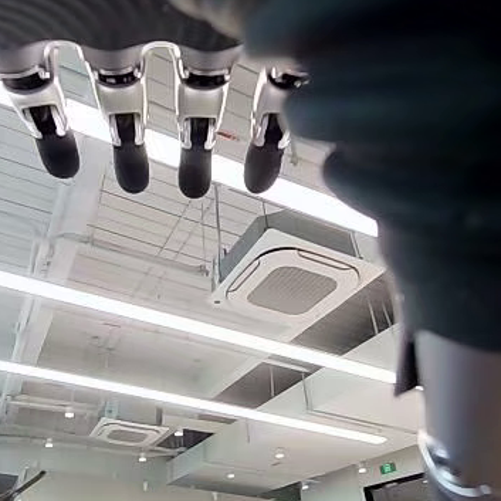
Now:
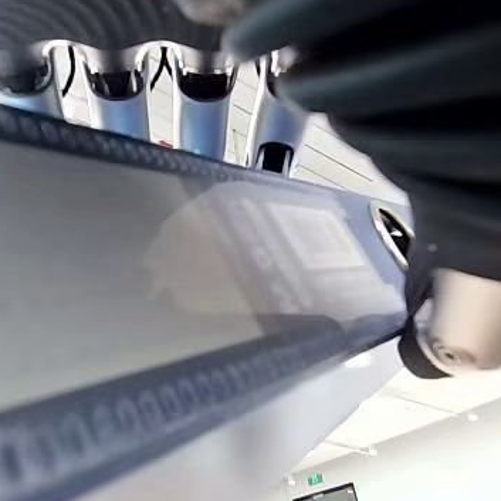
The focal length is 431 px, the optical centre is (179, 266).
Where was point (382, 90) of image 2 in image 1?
on the gripper
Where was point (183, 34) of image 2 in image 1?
on the gripper
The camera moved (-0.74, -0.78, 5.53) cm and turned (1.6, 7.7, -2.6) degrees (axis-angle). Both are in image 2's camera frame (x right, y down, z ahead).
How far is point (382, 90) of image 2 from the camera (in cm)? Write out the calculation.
Same point in image 1: it moves with the camera, so can't triangulate
Estimated depth: about 4.6 cm
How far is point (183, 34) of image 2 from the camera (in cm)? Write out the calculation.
Same point in image 1: it moves with the camera, so can't triangulate
Estimated depth: about 8.3 cm
